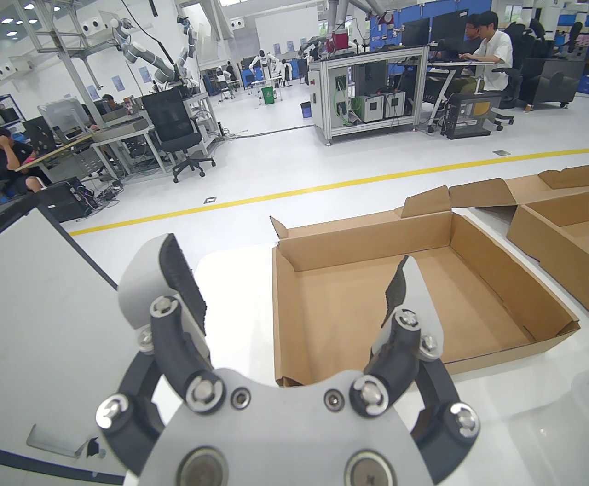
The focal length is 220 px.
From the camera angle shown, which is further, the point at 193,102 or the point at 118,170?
the point at 118,170

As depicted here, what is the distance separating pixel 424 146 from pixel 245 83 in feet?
18.66

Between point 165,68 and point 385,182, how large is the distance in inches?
126.26

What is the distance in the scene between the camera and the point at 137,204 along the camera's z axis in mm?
2590

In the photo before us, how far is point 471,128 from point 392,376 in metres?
3.49

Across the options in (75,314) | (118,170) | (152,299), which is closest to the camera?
(152,299)

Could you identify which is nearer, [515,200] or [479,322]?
[479,322]

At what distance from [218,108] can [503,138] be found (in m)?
6.06

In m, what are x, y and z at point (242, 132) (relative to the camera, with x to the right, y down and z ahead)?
(-0.872, -2.222, 4.250)

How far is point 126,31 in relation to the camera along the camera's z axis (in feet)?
8.42

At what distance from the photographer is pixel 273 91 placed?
5.66 m

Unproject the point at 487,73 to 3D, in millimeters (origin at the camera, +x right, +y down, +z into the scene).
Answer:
(2385, -2062, 2358)

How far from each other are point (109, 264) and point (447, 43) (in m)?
4.11

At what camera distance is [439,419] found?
0.06 meters

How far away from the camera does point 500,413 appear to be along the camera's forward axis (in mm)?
204

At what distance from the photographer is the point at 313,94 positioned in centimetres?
297.1

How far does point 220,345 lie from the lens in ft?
1.10

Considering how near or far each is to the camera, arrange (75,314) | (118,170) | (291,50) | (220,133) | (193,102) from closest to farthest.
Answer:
(75,314) → (193,102) → (118,170) → (220,133) → (291,50)

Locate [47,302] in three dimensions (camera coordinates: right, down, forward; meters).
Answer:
(-0.432, 0.100, 0.365)

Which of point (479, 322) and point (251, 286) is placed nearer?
point (479, 322)

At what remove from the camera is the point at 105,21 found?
2.92 m

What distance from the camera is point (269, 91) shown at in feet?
18.57

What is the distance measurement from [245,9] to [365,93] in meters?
4.53
